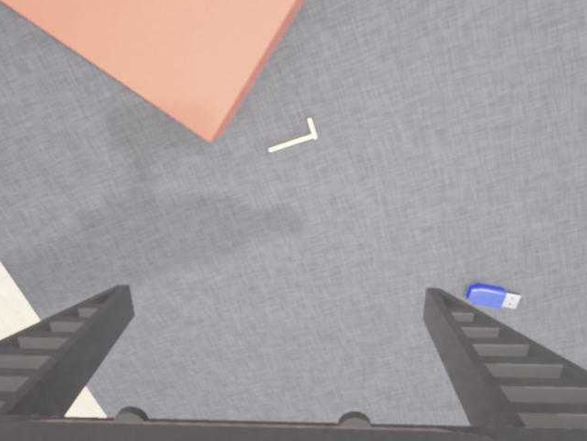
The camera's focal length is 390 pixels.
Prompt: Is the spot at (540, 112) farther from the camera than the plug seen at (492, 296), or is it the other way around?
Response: the plug seen at (492, 296)

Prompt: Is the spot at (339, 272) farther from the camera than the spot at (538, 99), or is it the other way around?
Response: the spot at (339, 272)

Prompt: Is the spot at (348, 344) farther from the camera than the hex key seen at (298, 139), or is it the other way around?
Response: the spot at (348, 344)

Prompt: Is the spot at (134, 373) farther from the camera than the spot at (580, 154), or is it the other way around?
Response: the spot at (134, 373)

